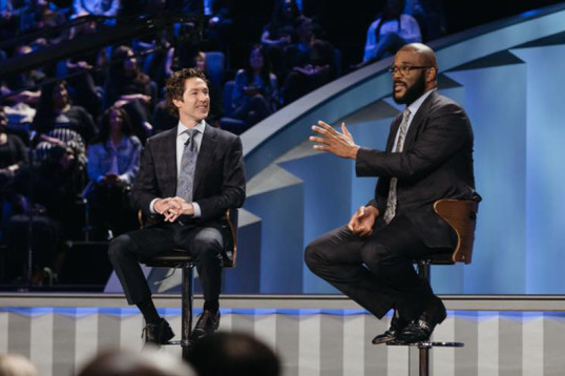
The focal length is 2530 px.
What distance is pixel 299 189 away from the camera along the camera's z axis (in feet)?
42.5

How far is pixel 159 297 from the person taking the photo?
11.2 metres

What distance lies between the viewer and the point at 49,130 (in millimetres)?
17497

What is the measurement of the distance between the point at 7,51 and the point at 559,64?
28.7 ft

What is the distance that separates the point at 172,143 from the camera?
10066 millimetres

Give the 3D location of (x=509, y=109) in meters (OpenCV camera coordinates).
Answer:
(1.21, -0.42, 13.41)

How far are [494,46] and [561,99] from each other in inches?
19.1

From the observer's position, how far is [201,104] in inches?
395

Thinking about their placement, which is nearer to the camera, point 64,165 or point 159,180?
point 159,180

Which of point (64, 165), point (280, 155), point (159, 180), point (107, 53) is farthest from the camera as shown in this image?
point (107, 53)

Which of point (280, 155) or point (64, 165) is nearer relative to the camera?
point (280, 155)

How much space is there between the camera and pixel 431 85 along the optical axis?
941cm

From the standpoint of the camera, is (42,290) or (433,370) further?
(42,290)

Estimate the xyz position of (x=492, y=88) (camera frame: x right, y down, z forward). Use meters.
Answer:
(1.11, -0.52, 13.34)

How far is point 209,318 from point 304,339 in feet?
6.09

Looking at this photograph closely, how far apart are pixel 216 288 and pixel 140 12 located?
13.3 metres

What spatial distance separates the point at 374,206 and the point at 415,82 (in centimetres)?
49

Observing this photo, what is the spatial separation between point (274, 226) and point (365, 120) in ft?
2.45

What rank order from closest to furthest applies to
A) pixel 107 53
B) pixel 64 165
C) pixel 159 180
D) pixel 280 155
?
pixel 159 180, pixel 280 155, pixel 64 165, pixel 107 53

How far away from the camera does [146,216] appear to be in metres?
9.94

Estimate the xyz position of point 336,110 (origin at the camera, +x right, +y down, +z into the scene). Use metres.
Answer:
(0.28, -0.39, 12.86)

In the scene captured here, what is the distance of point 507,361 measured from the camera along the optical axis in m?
10.9

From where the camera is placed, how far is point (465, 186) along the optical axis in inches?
361
